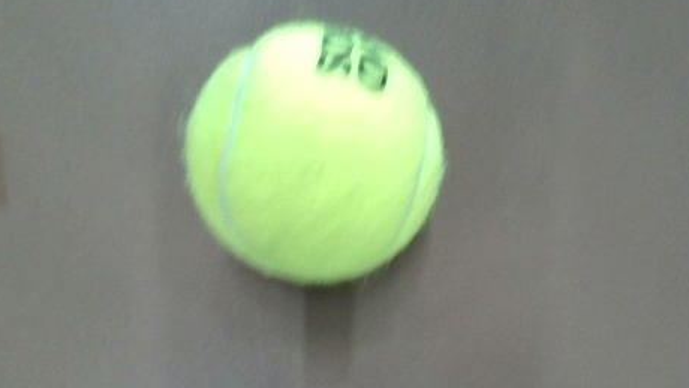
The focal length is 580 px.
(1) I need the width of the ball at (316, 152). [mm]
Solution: 66mm
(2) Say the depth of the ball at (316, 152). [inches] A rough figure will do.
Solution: 5in
